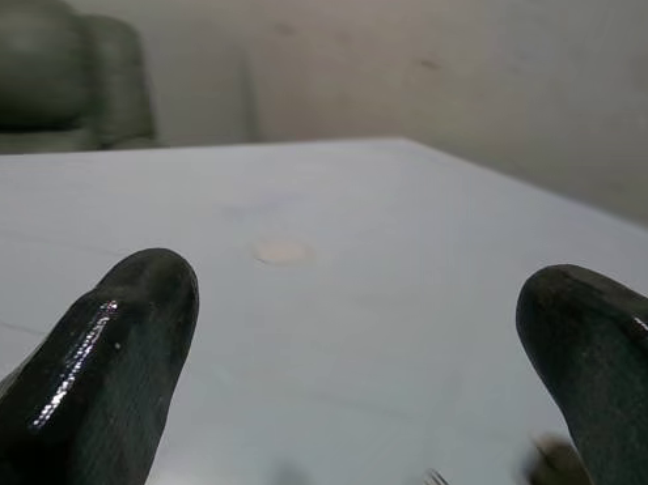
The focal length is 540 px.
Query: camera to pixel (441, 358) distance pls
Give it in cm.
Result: 32.2
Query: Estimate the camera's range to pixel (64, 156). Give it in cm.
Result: 86.4
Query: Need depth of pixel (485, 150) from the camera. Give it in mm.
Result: 910
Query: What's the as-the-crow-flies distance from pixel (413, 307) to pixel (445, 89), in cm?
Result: 68.0
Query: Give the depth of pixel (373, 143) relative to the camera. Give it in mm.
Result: 876
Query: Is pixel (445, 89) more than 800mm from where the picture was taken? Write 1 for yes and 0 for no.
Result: 1
